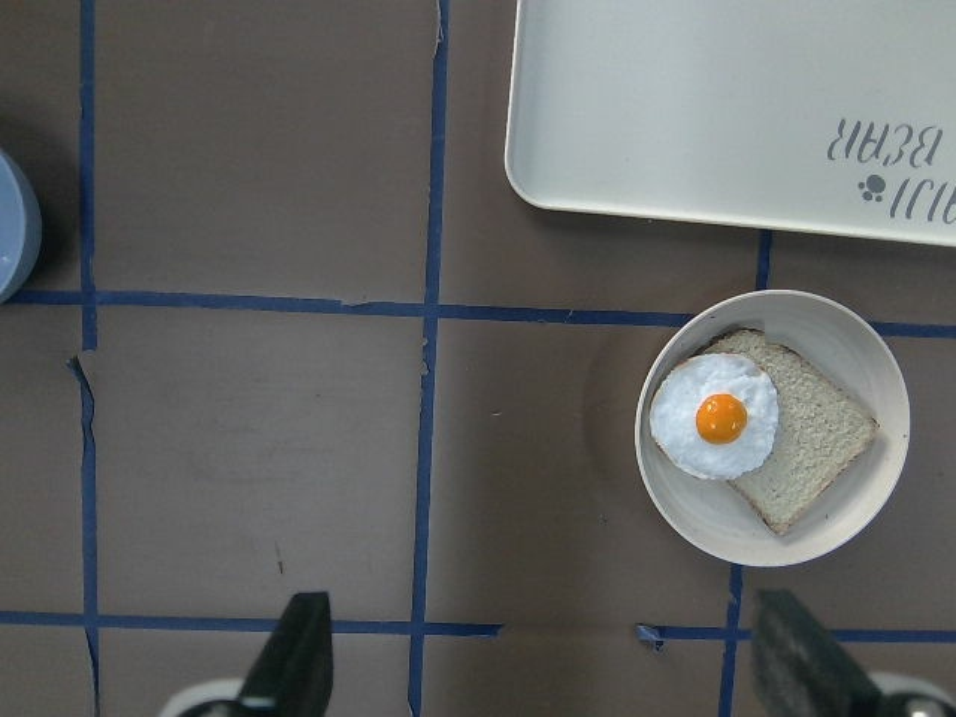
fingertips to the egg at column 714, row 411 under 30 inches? yes
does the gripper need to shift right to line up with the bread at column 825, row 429 yes
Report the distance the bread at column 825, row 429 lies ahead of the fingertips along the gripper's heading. Approximately 13.3 inches.
